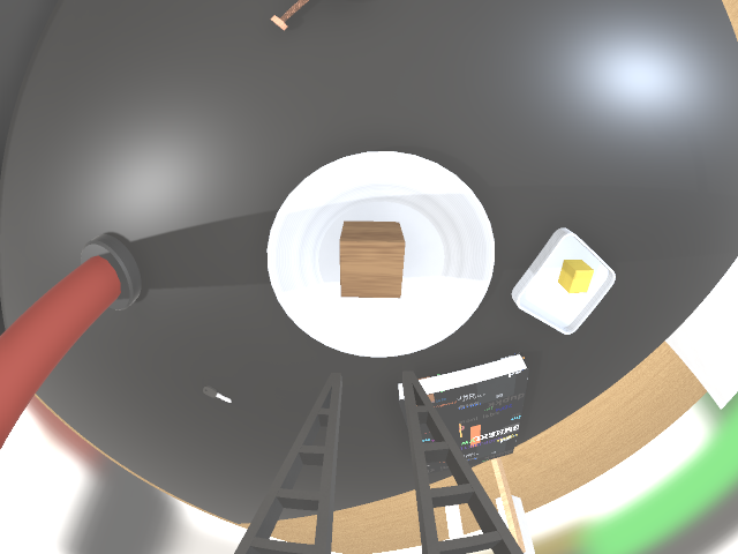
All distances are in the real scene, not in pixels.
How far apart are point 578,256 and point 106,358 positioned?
0.652 m

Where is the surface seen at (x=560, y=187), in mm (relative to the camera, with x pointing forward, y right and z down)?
(225, 172, -80)

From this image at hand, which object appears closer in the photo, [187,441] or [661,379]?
[187,441]

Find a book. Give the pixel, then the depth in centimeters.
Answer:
(477,407), 32.7 centimeters

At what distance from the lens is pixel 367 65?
0.183m

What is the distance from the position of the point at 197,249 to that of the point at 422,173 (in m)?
0.212

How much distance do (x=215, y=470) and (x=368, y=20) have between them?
76.8 cm

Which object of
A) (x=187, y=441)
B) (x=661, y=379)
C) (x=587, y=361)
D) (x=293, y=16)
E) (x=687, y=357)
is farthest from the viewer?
(x=661, y=379)

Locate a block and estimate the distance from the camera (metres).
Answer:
(371, 259), 0.206 metres

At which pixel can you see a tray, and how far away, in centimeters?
(550, 291), 27.4 centimeters

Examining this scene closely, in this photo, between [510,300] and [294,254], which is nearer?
[294,254]

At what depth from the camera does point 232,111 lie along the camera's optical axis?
19.6 cm

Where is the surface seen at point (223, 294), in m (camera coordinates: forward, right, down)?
(0.278, -0.146, 0.018)

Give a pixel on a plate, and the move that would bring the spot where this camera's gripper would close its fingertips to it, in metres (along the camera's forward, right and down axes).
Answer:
(431,260), offset (0.127, 0.053, -0.059)

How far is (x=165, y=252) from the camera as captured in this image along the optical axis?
0.254m

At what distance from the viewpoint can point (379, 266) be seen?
209 millimetres

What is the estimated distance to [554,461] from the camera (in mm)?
1942

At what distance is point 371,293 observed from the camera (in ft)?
0.722

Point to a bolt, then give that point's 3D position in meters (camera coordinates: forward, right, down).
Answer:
[288,14], at (0.154, -0.058, -0.189)

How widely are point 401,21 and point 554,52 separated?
129mm

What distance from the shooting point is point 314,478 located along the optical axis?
483 mm

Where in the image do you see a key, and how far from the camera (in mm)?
[215,394], 353 mm

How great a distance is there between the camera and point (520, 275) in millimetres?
268
